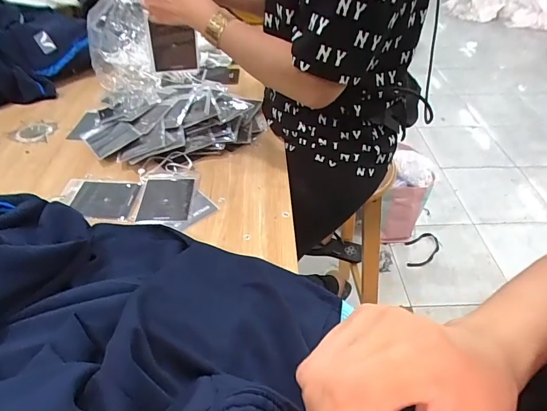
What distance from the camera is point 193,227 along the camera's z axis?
0.577 m

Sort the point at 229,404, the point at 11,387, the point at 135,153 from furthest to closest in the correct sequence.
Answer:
the point at 135,153 → the point at 11,387 → the point at 229,404

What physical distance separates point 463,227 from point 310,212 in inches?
47.71

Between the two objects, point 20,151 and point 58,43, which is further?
point 58,43

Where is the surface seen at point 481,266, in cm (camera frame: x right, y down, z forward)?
(78.8, 23.1, 146.2)

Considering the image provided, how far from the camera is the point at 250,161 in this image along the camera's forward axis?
715 millimetres

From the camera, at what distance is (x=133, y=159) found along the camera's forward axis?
0.687 metres

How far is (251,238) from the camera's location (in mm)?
572

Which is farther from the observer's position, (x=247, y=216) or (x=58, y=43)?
(x=58, y=43)

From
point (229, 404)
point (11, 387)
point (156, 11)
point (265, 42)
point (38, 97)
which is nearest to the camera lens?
point (229, 404)

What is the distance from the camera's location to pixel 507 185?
184.1cm

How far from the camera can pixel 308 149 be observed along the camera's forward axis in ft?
2.308

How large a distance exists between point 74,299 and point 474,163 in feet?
6.549

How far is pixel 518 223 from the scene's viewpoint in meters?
1.679

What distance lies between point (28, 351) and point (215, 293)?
0.589 feet

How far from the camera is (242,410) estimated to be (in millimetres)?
190

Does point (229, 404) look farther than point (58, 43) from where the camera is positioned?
No

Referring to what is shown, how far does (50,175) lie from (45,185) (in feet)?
0.093

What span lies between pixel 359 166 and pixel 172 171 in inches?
12.88

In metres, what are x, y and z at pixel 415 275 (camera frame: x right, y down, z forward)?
(0.542, 0.268, 1.477)

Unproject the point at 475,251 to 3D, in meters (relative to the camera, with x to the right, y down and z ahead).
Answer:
(0.808, 0.182, 1.544)

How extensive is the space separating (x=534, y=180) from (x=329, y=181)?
1.649m

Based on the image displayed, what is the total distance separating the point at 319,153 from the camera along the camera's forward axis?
683 mm
